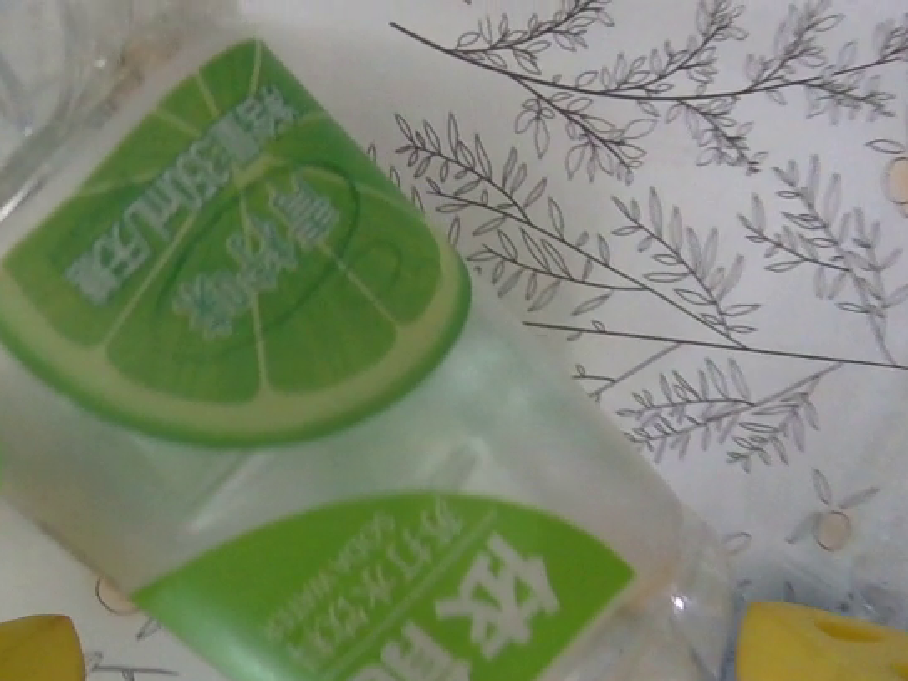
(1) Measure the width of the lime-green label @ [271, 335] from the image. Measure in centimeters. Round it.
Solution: Roughly 4 centimeters.
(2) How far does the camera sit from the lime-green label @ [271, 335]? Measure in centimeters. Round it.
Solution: About 6 centimeters from the camera.
